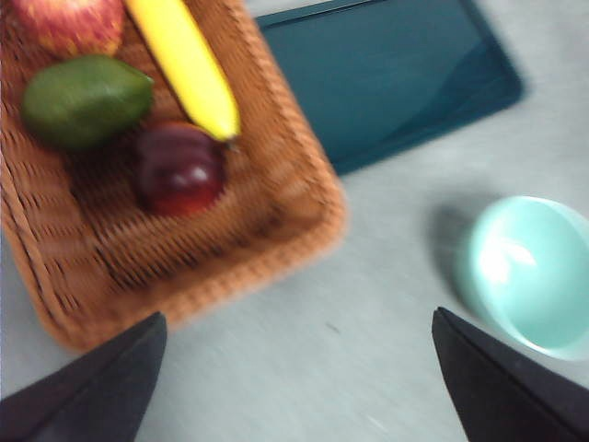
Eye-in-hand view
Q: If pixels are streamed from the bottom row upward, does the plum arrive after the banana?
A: no
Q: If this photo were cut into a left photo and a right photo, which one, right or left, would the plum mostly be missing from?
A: right
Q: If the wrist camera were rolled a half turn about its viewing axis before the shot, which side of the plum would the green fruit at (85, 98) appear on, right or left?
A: right
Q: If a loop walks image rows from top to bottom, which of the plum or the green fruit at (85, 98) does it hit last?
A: the plum
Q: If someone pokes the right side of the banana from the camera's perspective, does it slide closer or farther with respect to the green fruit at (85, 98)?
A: closer
